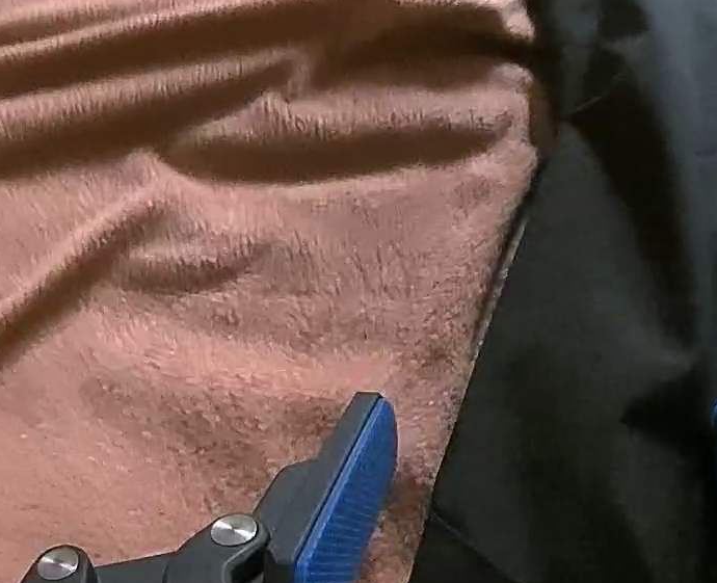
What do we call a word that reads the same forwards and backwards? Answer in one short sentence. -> It is called a palindrome.
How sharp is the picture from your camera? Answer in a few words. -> Somewhat soft and grainy.
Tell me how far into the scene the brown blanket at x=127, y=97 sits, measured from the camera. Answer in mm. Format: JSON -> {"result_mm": 169}
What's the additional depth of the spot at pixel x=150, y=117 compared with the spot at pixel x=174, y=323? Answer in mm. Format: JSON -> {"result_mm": 22}
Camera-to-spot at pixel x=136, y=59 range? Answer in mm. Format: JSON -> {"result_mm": 174}
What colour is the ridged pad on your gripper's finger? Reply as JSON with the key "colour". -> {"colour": "blue"}
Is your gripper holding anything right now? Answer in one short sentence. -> No object can be seen held in the gripper.
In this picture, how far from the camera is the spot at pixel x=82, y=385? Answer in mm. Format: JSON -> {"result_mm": 137}
